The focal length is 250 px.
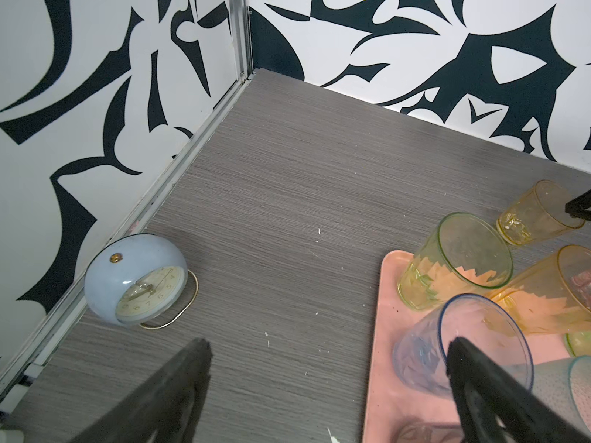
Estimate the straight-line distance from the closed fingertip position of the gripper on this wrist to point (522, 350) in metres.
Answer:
0.219

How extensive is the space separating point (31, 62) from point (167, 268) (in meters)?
0.233

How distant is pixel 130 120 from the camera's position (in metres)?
0.407

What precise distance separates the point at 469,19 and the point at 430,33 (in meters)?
0.073

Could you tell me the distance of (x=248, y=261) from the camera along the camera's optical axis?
0.378 meters

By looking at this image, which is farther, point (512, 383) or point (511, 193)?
point (511, 193)

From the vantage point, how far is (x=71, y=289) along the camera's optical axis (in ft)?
1.298

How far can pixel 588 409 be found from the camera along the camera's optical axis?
0.193m

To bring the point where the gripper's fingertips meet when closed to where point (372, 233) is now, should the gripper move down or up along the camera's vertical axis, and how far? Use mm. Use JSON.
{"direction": "up", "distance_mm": 29}

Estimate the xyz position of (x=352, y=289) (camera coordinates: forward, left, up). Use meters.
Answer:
(0.362, -0.088, -0.094)

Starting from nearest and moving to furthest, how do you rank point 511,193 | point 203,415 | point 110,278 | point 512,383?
point 512,383 → point 110,278 → point 203,415 → point 511,193

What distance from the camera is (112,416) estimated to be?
68mm

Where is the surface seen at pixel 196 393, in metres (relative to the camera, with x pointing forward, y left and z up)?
(0.096, 0.034, -0.057)

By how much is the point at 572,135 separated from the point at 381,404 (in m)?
0.737

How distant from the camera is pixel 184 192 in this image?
0.433 meters

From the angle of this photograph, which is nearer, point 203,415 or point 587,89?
point 203,415

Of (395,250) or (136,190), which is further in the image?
(136,190)

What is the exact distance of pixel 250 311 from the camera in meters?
0.342

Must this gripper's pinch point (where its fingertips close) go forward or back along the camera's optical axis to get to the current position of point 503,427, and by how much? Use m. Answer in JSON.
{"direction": "back", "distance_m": 0.026}

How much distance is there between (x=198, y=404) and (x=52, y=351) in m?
0.331

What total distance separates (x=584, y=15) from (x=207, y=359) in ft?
2.456

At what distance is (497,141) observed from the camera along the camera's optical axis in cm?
59.0

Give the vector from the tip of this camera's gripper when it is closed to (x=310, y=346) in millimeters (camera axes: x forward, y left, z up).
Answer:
(229, -11, -102)

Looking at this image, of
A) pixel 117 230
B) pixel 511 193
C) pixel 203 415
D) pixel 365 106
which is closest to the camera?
pixel 203 415

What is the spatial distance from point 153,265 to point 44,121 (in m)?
0.195

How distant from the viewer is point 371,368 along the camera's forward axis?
0.308 m

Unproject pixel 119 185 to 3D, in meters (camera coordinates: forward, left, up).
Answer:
(0.426, 0.271, 0.054)
